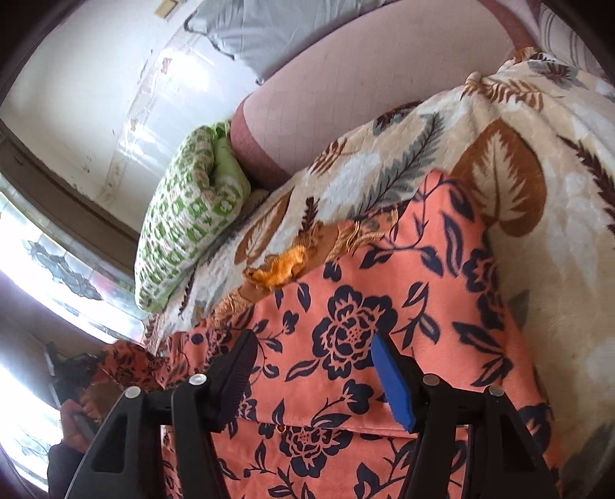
foreground pick, the green-and-white patterned pillow seen at [185, 230] vs the pink sheet seen at [365, 76]	The pink sheet.
3D dist the green-and-white patterned pillow seen at [185, 230] to the pink sheet seen at [365, 76]	19.4 inches.
depth at the point at [299, 84]	14.8 inches.
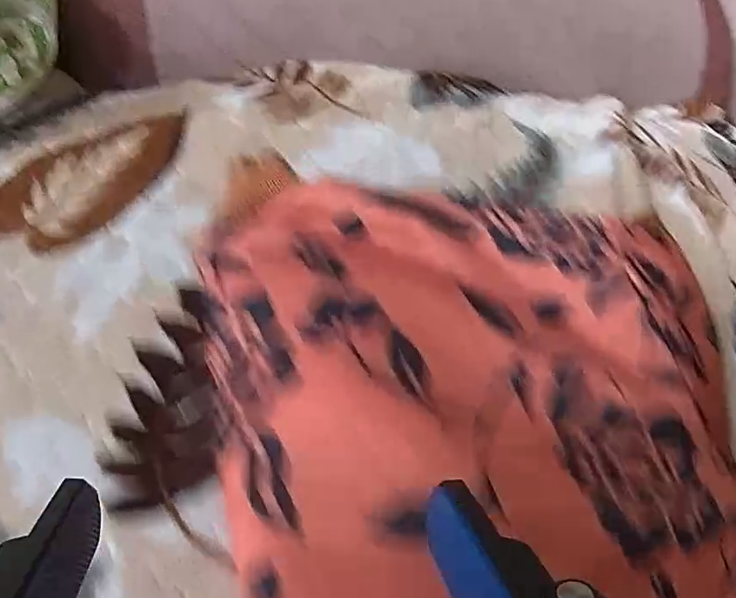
foreground pick, the point at [478, 71] vs the orange flowered cloth seen at [478, 409]	The orange flowered cloth seen at [478, 409].
3D dist the point at [256, 541] to the orange flowered cloth seen at [478, 409]	3.4 inches.
depth at the point at [52, 161]	12.3 inches.
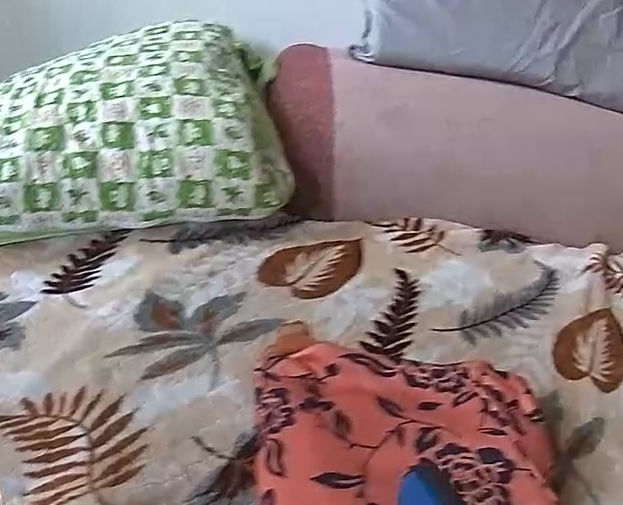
foreground pick, the pink bolster seen at [480, 146] vs the point at [195, 477]	The point at [195, 477].
3D dist the point at [505, 455] to the green checked pillow seen at [107, 139]	22.3 inches.
depth at the point at [505, 455]	14.9 inches.
